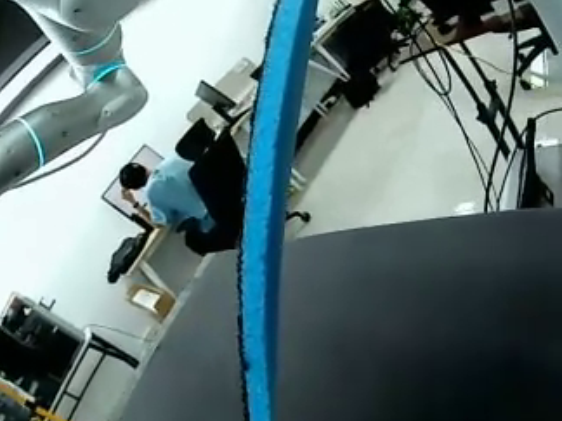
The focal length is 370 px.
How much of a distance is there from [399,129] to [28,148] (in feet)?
8.070

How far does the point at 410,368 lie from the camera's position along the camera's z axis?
0.885 ft

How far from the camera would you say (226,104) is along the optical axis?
125.95 inches

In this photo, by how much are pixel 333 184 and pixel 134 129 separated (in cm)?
183.0

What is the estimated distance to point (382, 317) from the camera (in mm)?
337

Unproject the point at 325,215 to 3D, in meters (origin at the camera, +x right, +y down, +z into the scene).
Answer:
(0.295, 0.031, 2.456)

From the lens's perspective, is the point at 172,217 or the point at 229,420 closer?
the point at 229,420

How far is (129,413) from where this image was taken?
25.97 inches

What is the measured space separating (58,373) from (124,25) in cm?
326.2

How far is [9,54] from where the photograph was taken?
2.263 metres

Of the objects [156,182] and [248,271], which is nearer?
[248,271]

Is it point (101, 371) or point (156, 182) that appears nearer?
point (156, 182)

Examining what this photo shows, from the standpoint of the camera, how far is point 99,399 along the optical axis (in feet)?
8.424

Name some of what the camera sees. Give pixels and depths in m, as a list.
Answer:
- insole (267,222): 0.070 m

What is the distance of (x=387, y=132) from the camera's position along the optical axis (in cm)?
265.1

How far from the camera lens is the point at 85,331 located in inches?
93.33

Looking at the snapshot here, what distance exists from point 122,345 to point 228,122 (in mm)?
2165

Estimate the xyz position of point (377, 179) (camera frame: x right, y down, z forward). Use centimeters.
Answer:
(60.6, -21.5, 228.3)
